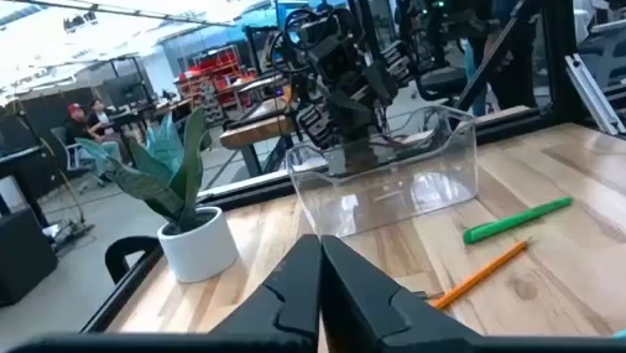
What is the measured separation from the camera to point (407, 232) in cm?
52.0

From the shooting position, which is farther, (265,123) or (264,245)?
(265,123)

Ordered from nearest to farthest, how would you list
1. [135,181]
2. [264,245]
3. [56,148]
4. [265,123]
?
1. [135,181]
2. [264,245]
3. [265,123]
4. [56,148]

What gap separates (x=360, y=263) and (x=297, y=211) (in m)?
0.605

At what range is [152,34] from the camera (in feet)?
15.975

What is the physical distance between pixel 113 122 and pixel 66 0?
1403mm

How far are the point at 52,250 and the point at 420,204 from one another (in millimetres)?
3862

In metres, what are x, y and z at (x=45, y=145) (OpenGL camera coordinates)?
(-2.663, 0.309, -3.808)

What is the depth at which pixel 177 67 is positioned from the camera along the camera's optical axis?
501.3cm

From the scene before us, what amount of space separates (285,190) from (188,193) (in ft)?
0.936

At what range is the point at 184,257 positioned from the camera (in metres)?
0.539

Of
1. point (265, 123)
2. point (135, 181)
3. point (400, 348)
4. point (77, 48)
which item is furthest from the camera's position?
point (77, 48)

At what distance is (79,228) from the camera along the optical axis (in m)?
3.962

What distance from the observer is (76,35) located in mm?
4516

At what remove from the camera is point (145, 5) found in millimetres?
4695

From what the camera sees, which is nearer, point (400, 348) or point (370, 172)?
point (400, 348)

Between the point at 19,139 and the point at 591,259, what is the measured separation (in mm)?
4839

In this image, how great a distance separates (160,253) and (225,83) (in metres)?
4.524

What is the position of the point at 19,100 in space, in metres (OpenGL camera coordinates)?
(-3.074, 0.791, -3.991)

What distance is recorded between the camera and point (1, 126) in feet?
12.393

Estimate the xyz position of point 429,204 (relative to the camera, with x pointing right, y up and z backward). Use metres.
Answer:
(0.158, -0.039, -0.555)

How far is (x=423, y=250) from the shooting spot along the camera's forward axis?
46.8cm

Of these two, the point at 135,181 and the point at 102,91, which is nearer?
the point at 135,181
